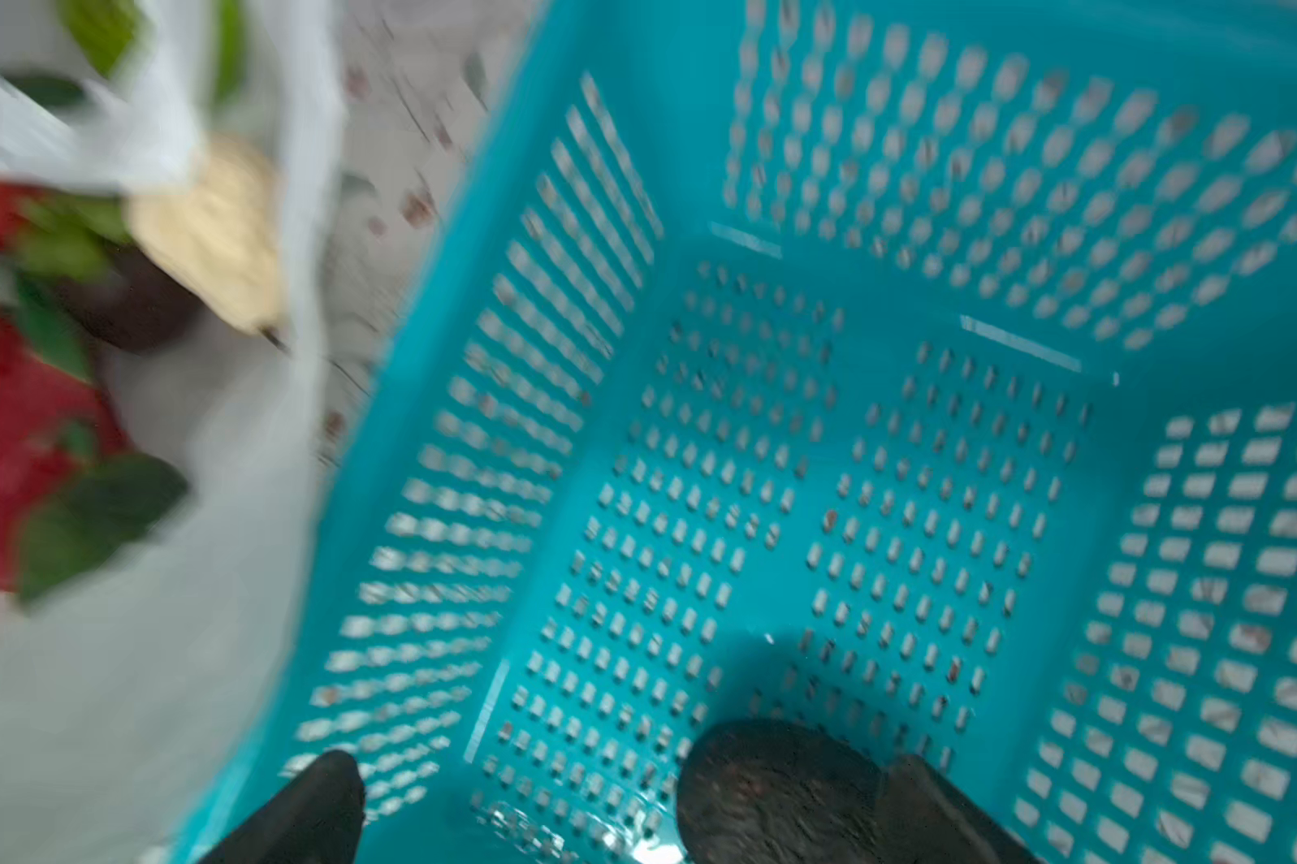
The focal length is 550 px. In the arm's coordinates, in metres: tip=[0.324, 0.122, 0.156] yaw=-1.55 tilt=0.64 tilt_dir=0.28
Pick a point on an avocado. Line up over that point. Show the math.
Avocado: at (776, 826)
Going straight down, the gripper lands at: (685, 666)
Error right in the image ≈ 0.032 m
Error up in the image ≈ -0.038 m
Image right, in the arm's axes = (cos(yaw), sin(yaw)) = (cos(-1.55), sin(-1.55)) = (0.021, -1.000)
Image up, in the arm's axes = (-sin(yaw), cos(yaw)) = (1.000, 0.021)
Move = error right * image right + error up * image up = 0.032 * (0.021, -1.000) + (-0.038) * (1.000, 0.021) = (-0.037, -0.033) m
Target = tip + move = (0.324, 0.122) + (-0.037, -0.033) = (0.287, 0.089) m
Length of the move = sqrt((-0.037)^2 + (-0.033)^2) = 0.050 m
Already lined up (within 0.02 m)? 0.050 >= 0.02, so no
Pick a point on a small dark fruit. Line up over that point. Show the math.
Small dark fruit: at (126, 310)
Going straight down, the gripper lands at: (685, 666)
Error right in the image ≈ -0.266 m
Error up in the image ≈ 0.150 m
Image right, in the arm's axes = (cos(yaw), sin(yaw)) = (cos(-1.55), sin(-1.55)) = (0.021, -1.000)
Image up, in the arm's axes = (-sin(yaw), cos(yaw)) = (1.000, 0.021)
Move = error right * image right + error up * image up = -0.266 * (0.021, -1.000) + 0.150 * (1.000, 0.021) = (0.144, 0.269) m
Target = tip + move = (0.324, 0.122) + (0.144, 0.269) = (0.468, 0.391) m
Length of the move = sqrt(0.144^2 + 0.269^2) = 0.305 m
Already lined up (within 0.02 m)? 0.305 >= 0.02, so no
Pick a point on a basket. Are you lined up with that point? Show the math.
Basket: at (946, 213)
Going straight down, the gripper lands at: (685, 666)
Error right in the image ≈ 0.096 m
Error up in the image ≈ 0.153 m
Image right, in the arm's axes = (cos(yaw), sin(yaw)) = (cos(-1.55), sin(-1.55)) = (0.021, -1.000)
Image up, in the arm's axes = (-sin(yaw), cos(yaw)) = (1.000, 0.021)
Move = error right * image right + error up * image up = 0.096 * (0.021, -1.000) + 0.153 * (1.000, 0.021) = (0.155, -0.093) m
Target = tip + move = (0.324, 0.122) + (0.155, -0.093) = (0.479, 0.029) m
Length of the move = sqrt(0.155^2 + (-0.093)^2) = 0.181 m
Lined up (within 0.02 m)? 0.181 >= 0.02, so no
